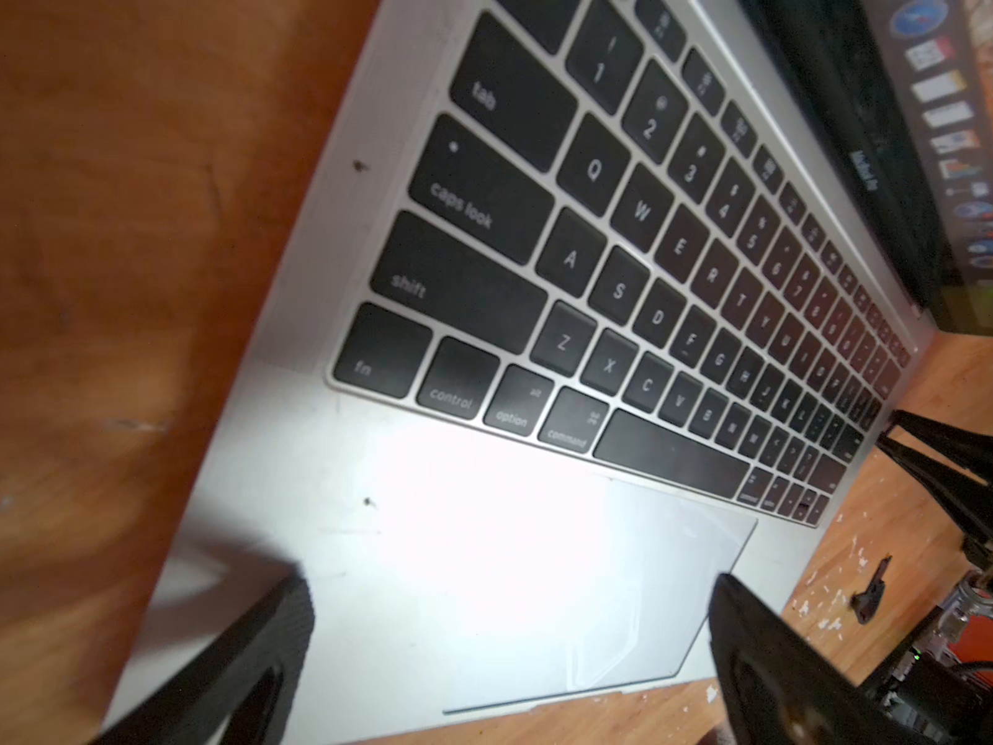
1. How far must you still advance to be level with the trackpad at pixel (589, 614) (cm)? A rough figure will do. Number only.
4
2. how far is the laptop at pixel (651, 228) off the gripper line vertically in the hand cam
I need it in cm. A rough figure will do. Number only. Count up as positive.
7
3. Along the line the hand is pointing, how far ahead of the fingertips does the laptop at pixel (651, 228) lie (cm)? A rough figure will do. Number only.
5
4. Give me the in-plane correction for aiming the gripper at the trackpad at pixel (589, 614). I need it in cm. A rough figure will do. Number only. Count right and up as positive.
3, -6
5. Does the end effector need a leftward or rightward shift to align with the laptop at pixel (651, 228)?
right
